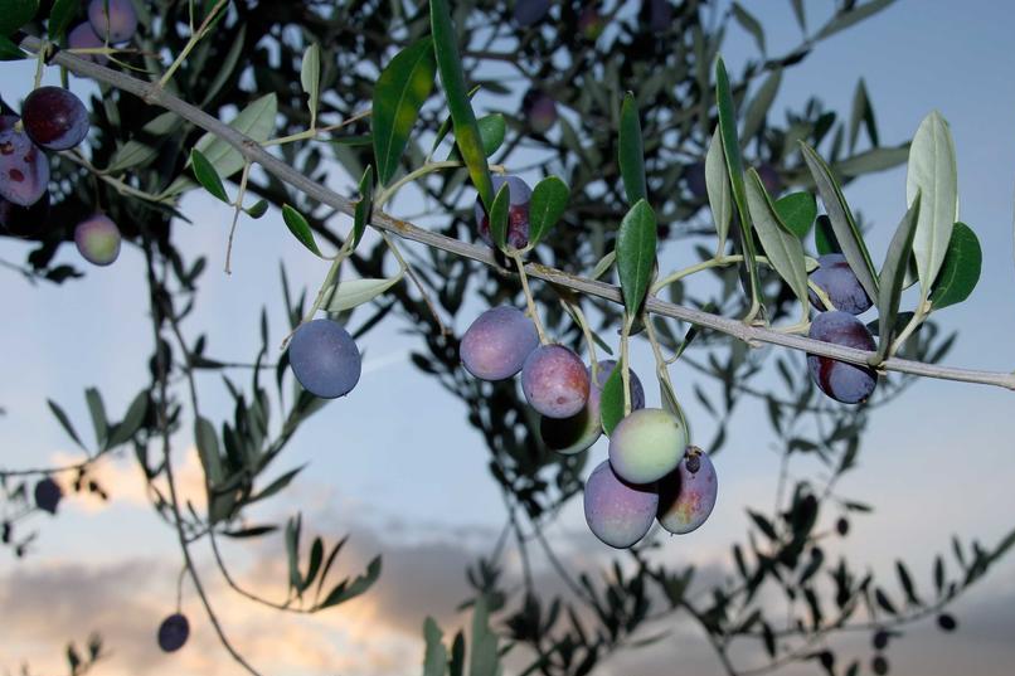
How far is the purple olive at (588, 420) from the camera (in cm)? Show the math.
Endpoints: (544, 444), (635, 374)
True span ≈ 3.0 cm
Span in pixels = √((635 - 544)² + (444 - 374)²) = 115 px
Focal length ≈ 1460 px
Distance = focal length × true span / span in pixels = 1460 × 3.0 / 115 = 38.1 cm
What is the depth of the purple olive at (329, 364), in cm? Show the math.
Endpoints: (324, 318), (324, 399)
True span ≈ 2.1 cm
Span in pixels = 399 - 318 = 81 px
Distance = focal length × true span / span in pixels = 1460 × 2.1 / 81 = 37.9 cm
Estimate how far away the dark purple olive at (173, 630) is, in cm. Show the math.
Endpoints: (173, 613), (173, 653)
True span ≈ 2.4 cm
Span in pixels = 653 - 613 = 40 px
Distance = focal length × true span / span in pixels = 1460 × 2.4 / 40 = 87.6 cm
